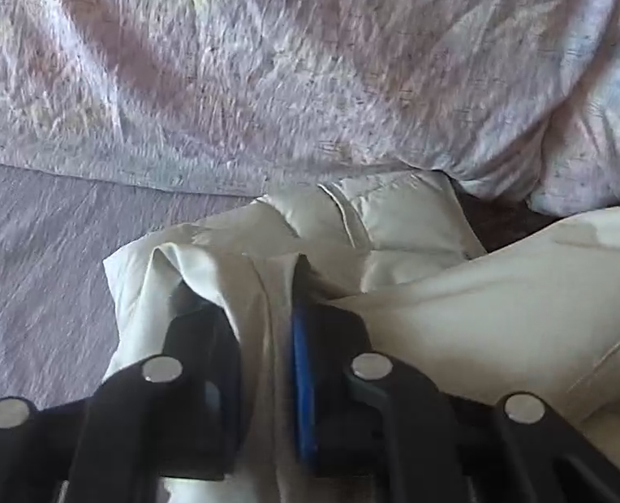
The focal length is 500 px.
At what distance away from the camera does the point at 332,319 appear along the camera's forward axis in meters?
0.10

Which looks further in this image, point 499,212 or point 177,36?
point 499,212

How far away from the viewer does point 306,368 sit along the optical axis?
3.40 inches

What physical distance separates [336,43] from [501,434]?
249 mm

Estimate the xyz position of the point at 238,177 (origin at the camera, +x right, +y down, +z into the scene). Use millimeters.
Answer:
(-50, -52, 346)

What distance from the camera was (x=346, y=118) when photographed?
312 mm

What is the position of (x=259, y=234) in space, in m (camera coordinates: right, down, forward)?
(-0.031, -0.011, 0.307)

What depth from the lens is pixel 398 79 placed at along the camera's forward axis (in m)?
0.29

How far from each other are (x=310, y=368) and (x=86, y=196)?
0.28 m

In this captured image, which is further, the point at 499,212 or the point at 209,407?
the point at 499,212

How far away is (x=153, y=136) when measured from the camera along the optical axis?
1.061 feet

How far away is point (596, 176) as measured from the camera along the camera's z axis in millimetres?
367

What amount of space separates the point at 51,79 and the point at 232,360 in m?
0.29

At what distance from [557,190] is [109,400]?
0.40 meters

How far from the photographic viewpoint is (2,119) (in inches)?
12.34

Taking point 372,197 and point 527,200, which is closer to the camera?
point 372,197

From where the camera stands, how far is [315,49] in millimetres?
272

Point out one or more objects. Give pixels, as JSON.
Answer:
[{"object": "cream padded jacket", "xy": [553, 319]}]
